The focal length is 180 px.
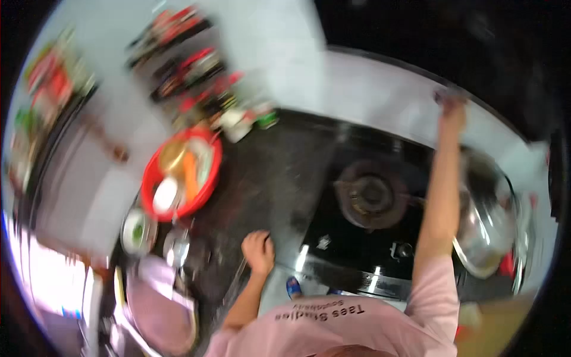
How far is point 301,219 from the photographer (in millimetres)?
571

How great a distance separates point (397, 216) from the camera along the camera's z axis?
1.607 ft

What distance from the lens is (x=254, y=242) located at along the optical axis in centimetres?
52.7

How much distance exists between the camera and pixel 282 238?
528mm

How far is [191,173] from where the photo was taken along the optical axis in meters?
0.629

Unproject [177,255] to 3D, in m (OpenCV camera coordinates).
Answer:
(-0.331, 0.252, 0.470)

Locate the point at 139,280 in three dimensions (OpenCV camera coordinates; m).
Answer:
(-0.599, 0.440, 0.492)

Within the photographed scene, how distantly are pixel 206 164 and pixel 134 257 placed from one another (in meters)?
0.497

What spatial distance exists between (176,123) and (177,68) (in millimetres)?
251

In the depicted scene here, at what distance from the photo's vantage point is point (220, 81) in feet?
2.085

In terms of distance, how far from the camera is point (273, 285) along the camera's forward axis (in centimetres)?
112.8

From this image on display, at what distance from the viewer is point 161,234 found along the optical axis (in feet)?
1.988

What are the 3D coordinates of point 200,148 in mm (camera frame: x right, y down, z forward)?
(-333, -108, 681)

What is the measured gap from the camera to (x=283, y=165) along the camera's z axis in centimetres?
69.8
